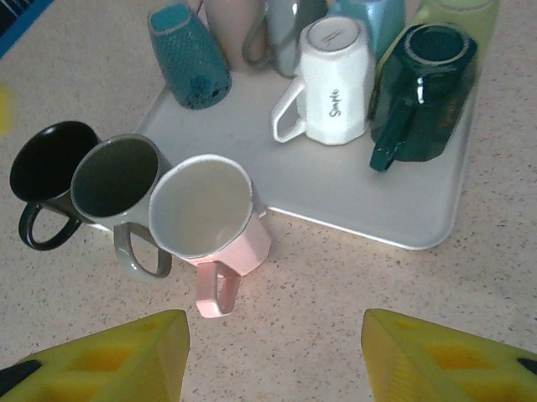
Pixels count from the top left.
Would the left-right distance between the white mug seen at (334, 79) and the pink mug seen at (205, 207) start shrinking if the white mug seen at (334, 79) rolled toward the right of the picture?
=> no
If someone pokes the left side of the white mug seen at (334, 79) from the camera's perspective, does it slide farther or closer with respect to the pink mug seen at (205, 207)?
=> farther
